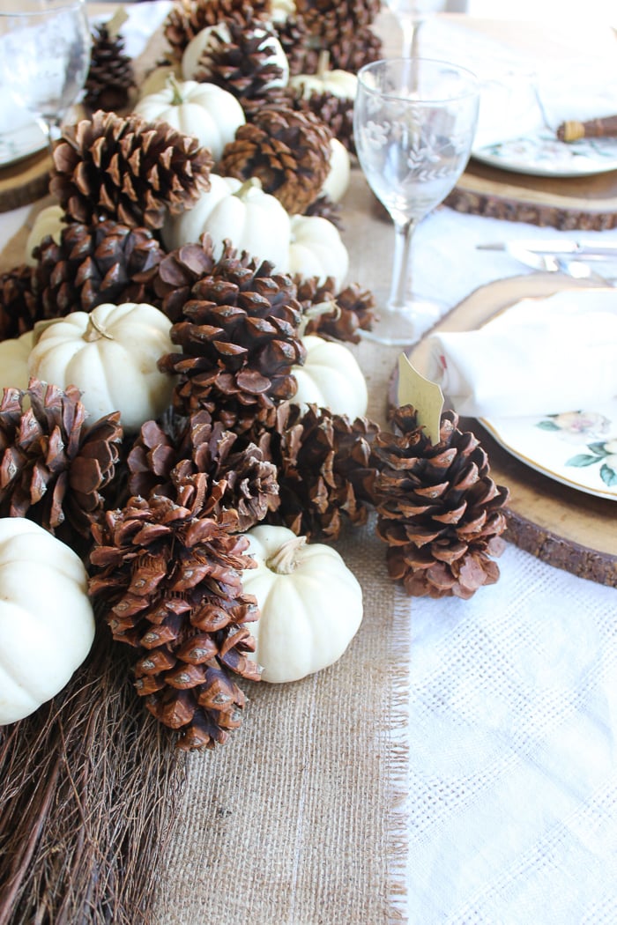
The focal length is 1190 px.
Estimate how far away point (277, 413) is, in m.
0.58
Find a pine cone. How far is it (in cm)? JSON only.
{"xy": [181, 606], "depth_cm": 49.8}
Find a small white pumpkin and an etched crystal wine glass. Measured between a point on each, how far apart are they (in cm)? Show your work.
Small white pumpkin: at (300, 603), depth ~ 53.9 cm
Etched crystal wine glass: at (412, 164), depth ~ 72.0 cm
Difference in the image plane ~ 25.4 cm
Depth difference = 72.0 - 53.9 = 18.1 cm
Total distance = sqrt(difference in the image plane**2 + depth difference**2) = sqrt(25.4**2 + 18.1**2) = 31.2 cm
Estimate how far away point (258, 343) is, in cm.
57.1
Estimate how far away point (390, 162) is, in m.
0.72
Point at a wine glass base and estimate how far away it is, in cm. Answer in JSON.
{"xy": [405, 322], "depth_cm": 77.9}
